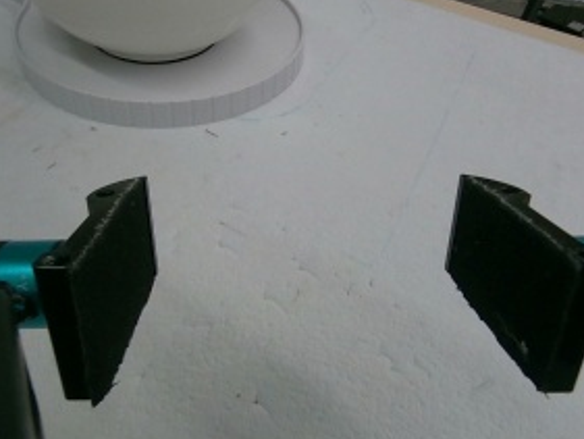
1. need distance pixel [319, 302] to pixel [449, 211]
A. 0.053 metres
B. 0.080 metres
B. 0.080 metres
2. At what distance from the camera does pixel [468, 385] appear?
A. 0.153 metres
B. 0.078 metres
A. 0.153 metres
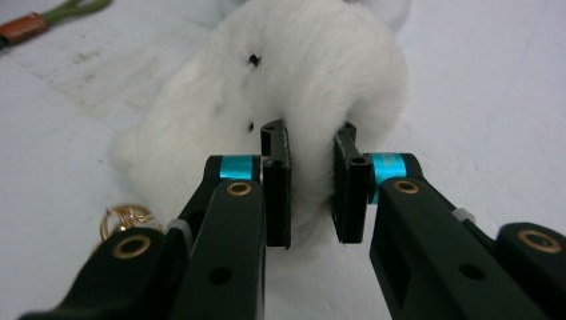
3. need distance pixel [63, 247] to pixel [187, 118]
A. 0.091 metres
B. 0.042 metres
A. 0.091 metres
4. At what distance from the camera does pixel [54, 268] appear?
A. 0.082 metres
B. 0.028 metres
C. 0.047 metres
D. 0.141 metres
D. 0.141 metres
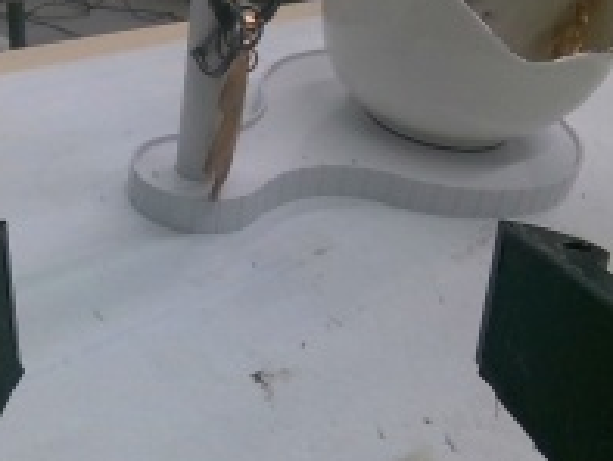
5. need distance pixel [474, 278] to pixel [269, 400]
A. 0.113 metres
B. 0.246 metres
A. 0.113 metres
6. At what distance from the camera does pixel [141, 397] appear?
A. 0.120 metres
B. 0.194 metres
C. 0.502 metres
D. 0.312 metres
B. 0.194 metres
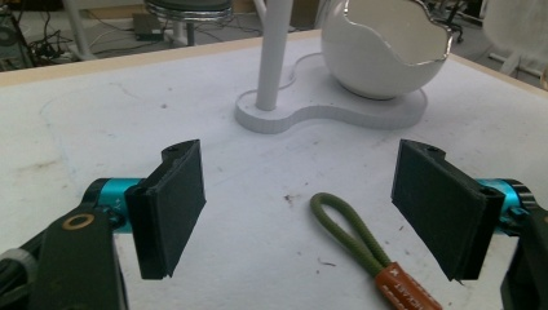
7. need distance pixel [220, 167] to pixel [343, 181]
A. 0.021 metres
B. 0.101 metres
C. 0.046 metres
B. 0.101 metres
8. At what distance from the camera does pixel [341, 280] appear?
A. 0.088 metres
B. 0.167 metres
B. 0.167 metres
